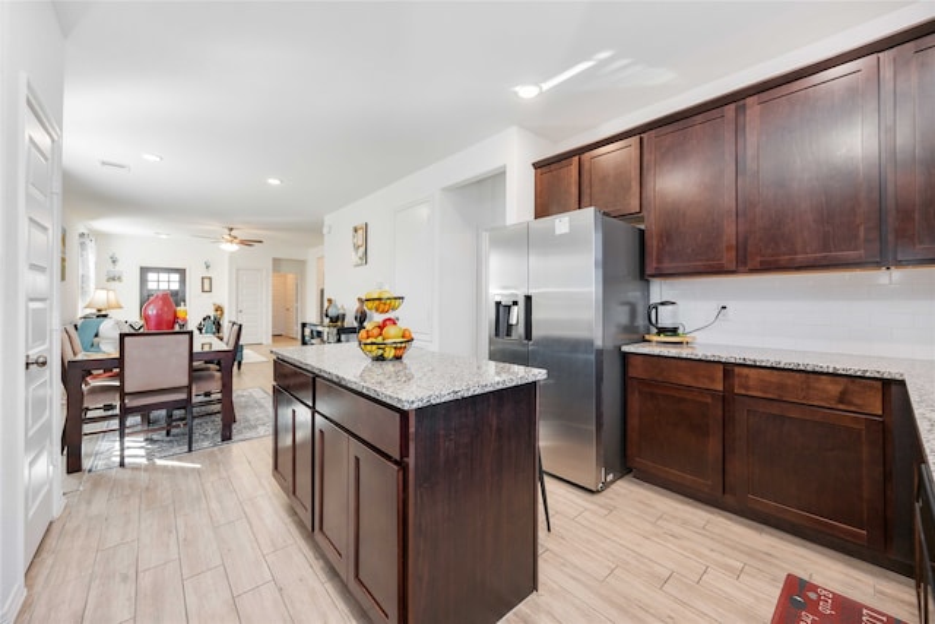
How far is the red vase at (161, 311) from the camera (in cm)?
318.4
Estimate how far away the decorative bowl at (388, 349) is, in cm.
180.6
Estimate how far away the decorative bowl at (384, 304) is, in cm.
194.4
